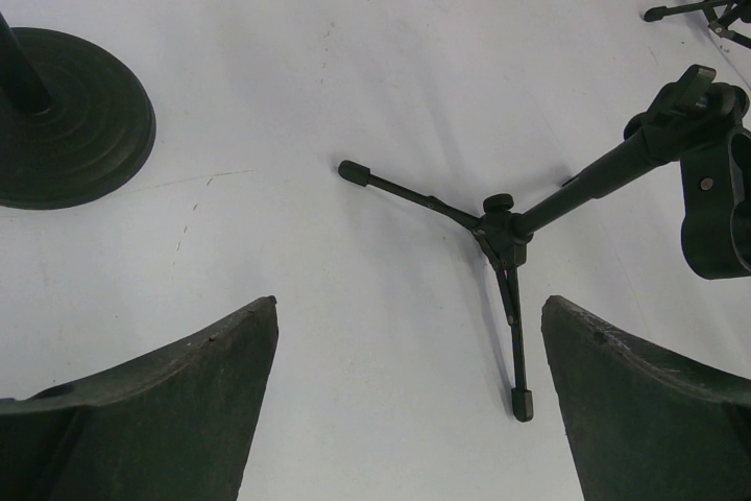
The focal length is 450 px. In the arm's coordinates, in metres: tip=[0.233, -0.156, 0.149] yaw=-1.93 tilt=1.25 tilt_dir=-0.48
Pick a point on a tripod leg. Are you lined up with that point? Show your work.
Tripod leg: at (507, 276)
Where the gripper would land, going straight down: (329, 359)
Gap right in the picture: about 0.116 m
Gap up in the picture: about 0.058 m
Picture right, in the arm's axes = (cos(yaw), sin(yaw)) = (cos(-1.93), sin(-1.93)) = (-0.352, -0.936)
Picture up, in the arm's axes = (-sin(yaw), cos(yaw)) = (0.936, -0.352)
Move = gap right * picture right + gap up * picture up = 0.116 * (-0.352, -0.936) + 0.058 * (0.936, -0.352) = (0.013, -0.129) m
Target = tip + move = (0.233, -0.156) + (0.013, -0.129) = (0.246, -0.285) m
Distance to move = sqrt(0.013^2 + (-0.129)^2) = 0.130 m
Lined up (within 0.02 m)? 0.130 >= 0.02, so no
